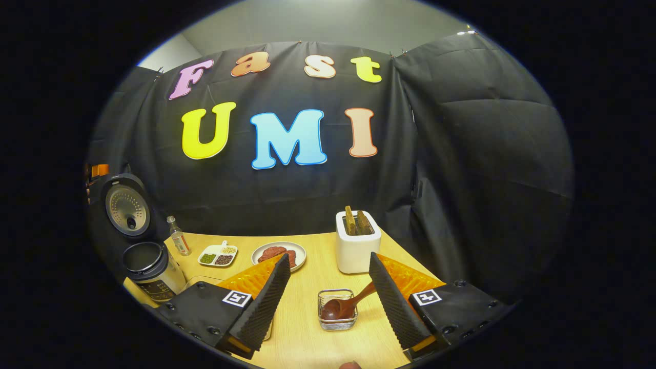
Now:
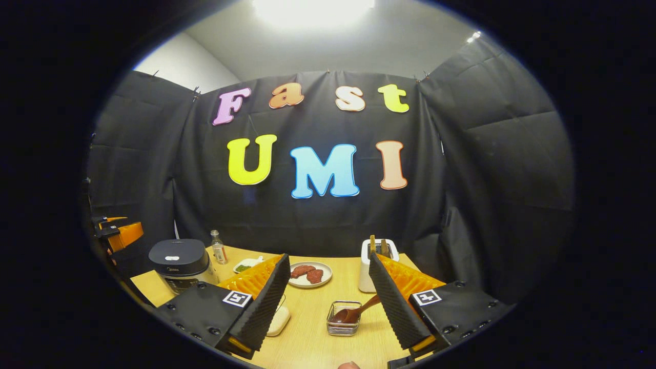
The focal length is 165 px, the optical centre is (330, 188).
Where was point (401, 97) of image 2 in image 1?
[374, 69]
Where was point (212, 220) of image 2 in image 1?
[168, 204]
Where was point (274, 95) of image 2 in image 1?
[238, 63]
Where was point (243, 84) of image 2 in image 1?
[207, 57]
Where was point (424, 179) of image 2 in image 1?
[394, 147]
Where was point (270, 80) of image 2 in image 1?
[236, 51]
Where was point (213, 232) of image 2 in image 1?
[169, 219]
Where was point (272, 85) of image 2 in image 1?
[238, 55]
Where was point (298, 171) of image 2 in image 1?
[259, 139]
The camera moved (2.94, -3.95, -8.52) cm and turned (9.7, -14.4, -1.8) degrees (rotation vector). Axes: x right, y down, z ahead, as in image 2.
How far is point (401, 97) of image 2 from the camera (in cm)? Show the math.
Match in image 1: (374, 69)
Lens distortion: too large to triangulate
Depth: about 98.5 cm
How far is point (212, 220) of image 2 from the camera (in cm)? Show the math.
Match in image 1: (168, 204)
Lens distortion: too large to triangulate
Depth: about 87.9 cm
